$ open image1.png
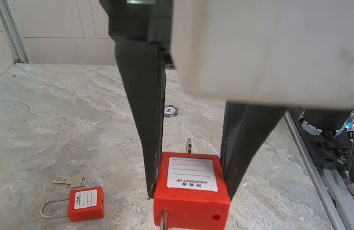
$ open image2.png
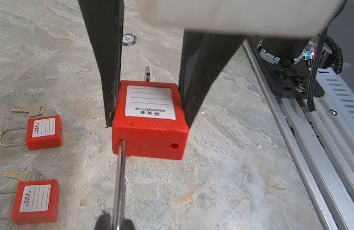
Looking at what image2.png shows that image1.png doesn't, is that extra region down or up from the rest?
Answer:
down
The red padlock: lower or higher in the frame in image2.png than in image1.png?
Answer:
higher
